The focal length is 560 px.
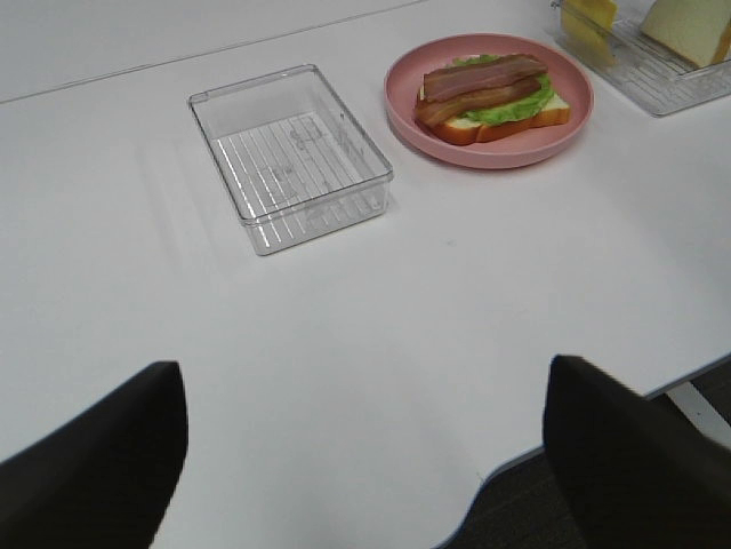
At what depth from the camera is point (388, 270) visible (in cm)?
46.2

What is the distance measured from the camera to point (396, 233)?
489 mm

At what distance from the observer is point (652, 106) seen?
585 mm

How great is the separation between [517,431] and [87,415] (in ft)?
1.071

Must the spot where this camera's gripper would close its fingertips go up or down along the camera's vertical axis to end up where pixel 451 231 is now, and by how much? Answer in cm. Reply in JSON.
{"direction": "up", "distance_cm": 4.7}

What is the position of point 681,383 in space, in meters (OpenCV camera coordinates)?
(0.223, 0.094, 0.399)

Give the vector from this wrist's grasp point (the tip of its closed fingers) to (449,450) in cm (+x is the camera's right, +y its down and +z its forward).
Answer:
(5.5, 9.7, 24.3)

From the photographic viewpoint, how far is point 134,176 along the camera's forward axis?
546 mm

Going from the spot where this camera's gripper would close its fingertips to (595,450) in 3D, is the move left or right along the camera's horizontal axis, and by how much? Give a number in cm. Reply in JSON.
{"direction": "right", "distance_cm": 4.0}

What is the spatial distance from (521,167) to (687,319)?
19.7 cm

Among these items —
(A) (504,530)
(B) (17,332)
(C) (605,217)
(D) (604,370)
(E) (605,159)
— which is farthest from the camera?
(A) (504,530)

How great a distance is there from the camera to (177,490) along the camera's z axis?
0.352 metres

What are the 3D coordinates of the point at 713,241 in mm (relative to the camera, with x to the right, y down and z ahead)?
(290, -6, 472)

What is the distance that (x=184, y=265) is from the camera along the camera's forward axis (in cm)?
47.1

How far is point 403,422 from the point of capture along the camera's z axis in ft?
1.235

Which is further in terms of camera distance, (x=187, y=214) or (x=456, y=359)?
(x=187, y=214)

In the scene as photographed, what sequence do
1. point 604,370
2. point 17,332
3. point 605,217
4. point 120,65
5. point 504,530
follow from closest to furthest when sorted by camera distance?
point 604,370 < point 17,332 < point 605,217 < point 120,65 < point 504,530

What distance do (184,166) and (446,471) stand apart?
1.227ft

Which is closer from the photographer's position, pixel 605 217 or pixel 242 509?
pixel 242 509

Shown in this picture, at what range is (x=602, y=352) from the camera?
1.335ft

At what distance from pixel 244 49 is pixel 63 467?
2.244ft

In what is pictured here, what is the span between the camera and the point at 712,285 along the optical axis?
1.454 ft

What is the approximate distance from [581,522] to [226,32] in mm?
730

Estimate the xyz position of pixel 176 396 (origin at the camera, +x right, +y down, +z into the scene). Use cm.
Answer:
(-3.7, 2.9, 11.3)

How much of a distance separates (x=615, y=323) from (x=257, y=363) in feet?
0.872

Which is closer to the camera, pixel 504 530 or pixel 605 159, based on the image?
pixel 605 159

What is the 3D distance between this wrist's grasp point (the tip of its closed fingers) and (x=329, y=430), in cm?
26.9
